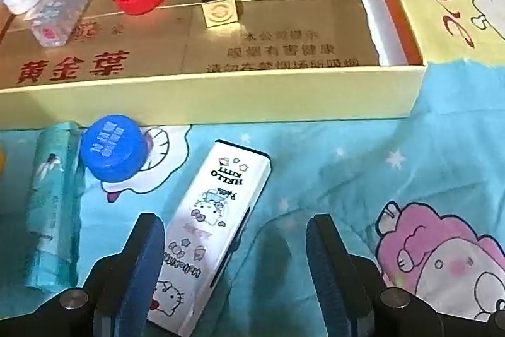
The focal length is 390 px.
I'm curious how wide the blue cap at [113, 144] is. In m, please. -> Just about 0.029 m.
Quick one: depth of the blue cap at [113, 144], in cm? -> Roughly 16.4 cm.
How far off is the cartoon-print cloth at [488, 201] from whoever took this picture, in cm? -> 14.0 cm or so.
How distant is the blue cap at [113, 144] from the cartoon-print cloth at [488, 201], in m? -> Around 0.165 m.
